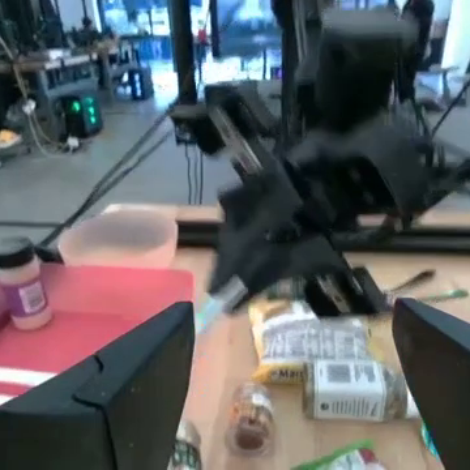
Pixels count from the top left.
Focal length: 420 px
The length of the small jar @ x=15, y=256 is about 11.6cm.
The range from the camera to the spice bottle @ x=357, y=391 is 38.4cm.
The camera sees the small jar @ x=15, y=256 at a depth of 48.9cm.
